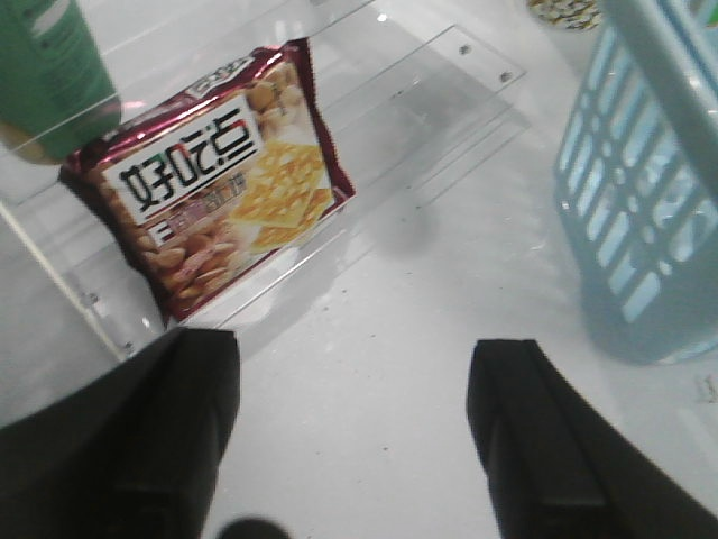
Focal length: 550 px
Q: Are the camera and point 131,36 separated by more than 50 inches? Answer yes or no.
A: No
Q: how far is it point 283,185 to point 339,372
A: 4.7 inches
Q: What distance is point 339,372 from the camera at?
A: 13.4 inches
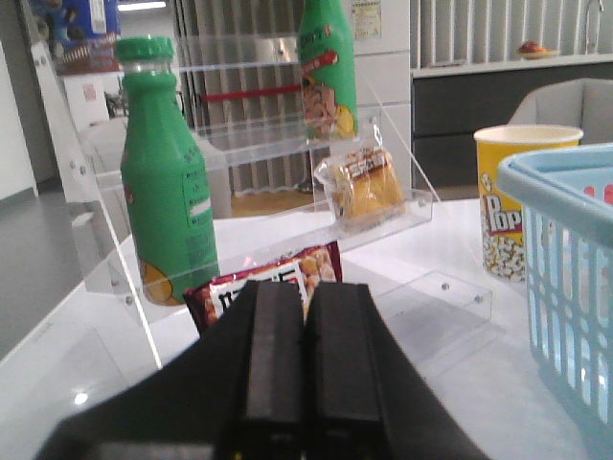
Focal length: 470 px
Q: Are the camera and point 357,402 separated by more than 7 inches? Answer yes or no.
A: No
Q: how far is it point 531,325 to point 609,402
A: 4.4 inches
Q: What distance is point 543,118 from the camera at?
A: 62.4 inches
